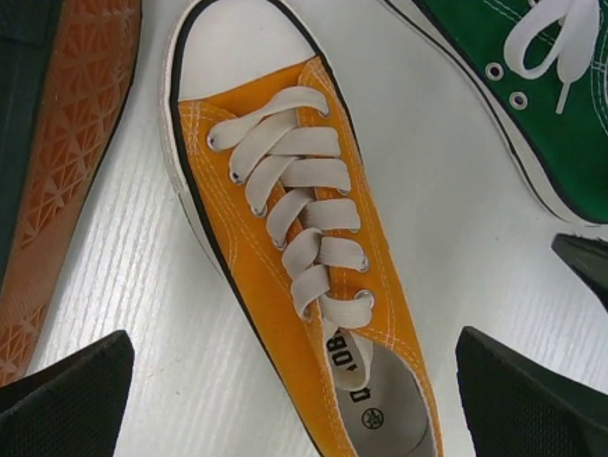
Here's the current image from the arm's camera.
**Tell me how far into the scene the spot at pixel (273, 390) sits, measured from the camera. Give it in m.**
The depth is 0.286 meters.

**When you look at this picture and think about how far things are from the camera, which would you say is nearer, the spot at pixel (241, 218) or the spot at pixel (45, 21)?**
That's the spot at pixel (45, 21).

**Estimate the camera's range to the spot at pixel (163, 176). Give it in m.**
0.273 meters, roughly.

